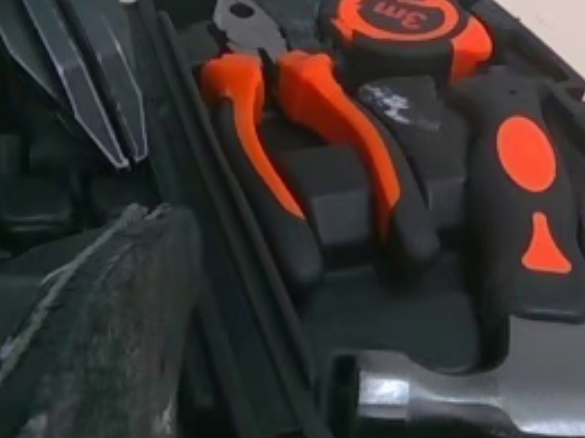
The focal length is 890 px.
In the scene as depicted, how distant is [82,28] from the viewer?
23.6 centimetres

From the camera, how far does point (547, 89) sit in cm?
30.1

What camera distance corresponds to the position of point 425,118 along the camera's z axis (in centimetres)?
27.9

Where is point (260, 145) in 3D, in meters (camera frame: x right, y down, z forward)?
(-0.009, -0.022, 0.262)

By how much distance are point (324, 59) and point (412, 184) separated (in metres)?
0.066

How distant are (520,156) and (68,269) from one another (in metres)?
0.203

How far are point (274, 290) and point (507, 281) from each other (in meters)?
0.060

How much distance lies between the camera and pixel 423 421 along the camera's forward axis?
7.42 inches

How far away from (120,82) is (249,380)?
3.51 inches

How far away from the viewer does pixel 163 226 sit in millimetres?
96

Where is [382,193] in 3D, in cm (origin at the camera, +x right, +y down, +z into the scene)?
(2.5, -0.8, 24.8)

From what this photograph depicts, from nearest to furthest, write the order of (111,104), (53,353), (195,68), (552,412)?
(53,353) → (552,412) → (111,104) → (195,68)

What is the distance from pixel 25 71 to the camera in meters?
0.234

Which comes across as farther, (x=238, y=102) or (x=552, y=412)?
(x=238, y=102)

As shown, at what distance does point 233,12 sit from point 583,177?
0.462 ft

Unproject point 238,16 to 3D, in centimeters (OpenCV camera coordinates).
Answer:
(-2.0, -7.5, 33.0)

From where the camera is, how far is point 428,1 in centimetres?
34.1

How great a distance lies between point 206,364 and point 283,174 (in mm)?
71

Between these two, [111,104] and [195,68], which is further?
[195,68]

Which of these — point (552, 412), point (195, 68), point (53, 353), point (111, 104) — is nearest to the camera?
point (53, 353)

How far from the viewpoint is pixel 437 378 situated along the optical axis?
0.194 m

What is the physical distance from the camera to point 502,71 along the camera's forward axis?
1.041ft

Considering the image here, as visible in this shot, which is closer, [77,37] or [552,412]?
[552,412]
